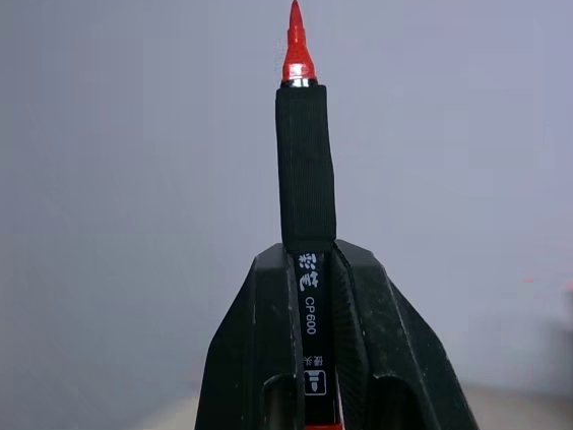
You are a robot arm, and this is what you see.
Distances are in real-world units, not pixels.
spatial distance the spot at (178,78) to the spot at (298,129)	74.3 cm
measured depth of the spot at (280,88)	10.3 cm
the red marker near (304,146) distance to camera	9.8 cm
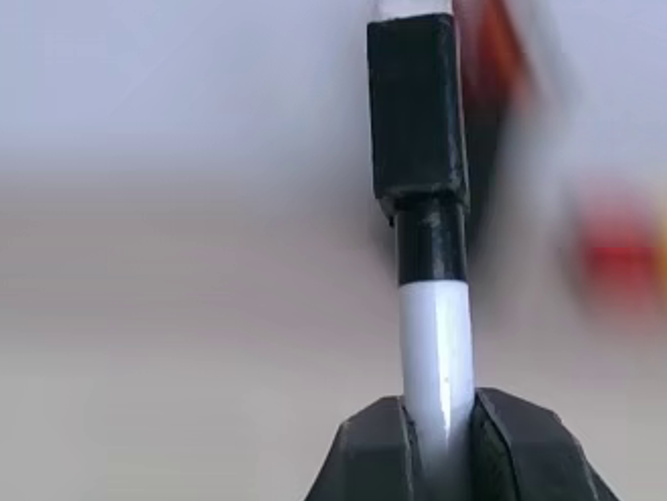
spatial distance the spot at (515,100) to the white marker near (432,335)	31.3 cm
measured depth of the white marker near (432,335)	9.6 cm
the spot at (544,447) distance to camera	7.6 cm
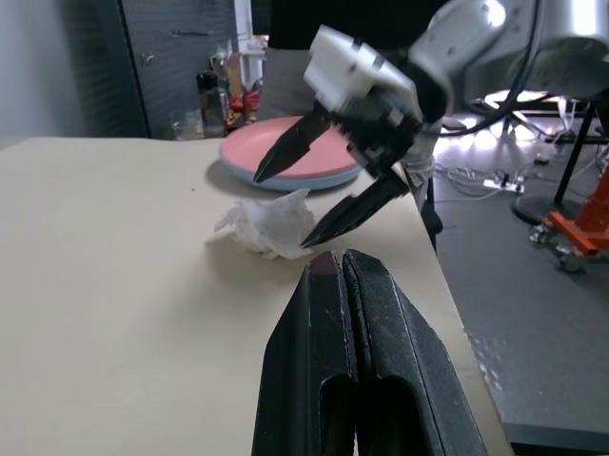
spatial distance the spot at (422,119) to the spot at (300,284)	22.7 cm
measured depth of the spot at (326,320)	6.7 cm
the spot at (300,284) distance to camera	8.0 cm
